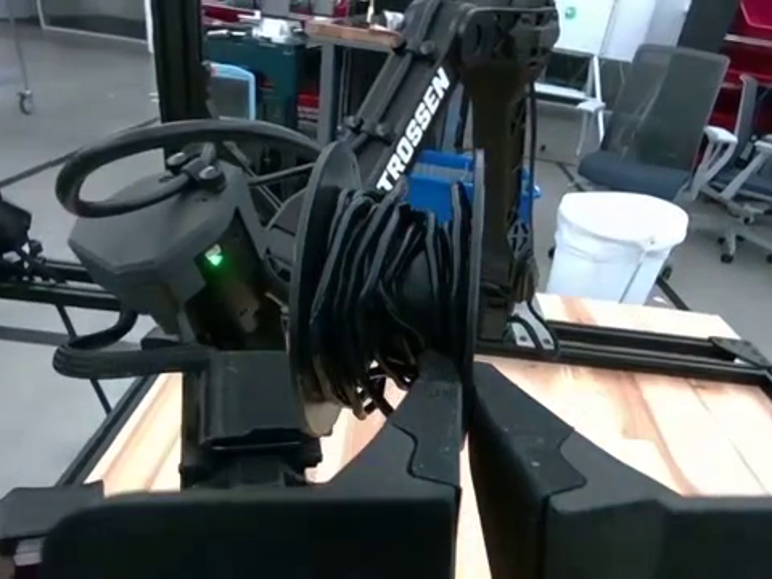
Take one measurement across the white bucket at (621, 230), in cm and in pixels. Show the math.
True size ≈ 37.7 cm
Opposite edges: (555, 237), (668, 255)
Apparent size = √((668 - 555)² + (255 - 237)²) = 114 px
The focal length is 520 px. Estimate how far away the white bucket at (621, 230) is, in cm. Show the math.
Distance from the camera = focal length × true size / apparent size = 520 × 37.7 / 114 = 172.0 cm
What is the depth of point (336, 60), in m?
2.26
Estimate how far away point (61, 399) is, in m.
1.52
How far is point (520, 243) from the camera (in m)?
0.60
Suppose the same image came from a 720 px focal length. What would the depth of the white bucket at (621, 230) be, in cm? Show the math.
Distance from the camera = focal length × true size / apparent size = 720 × 37.7 / 114 = 238.1 cm
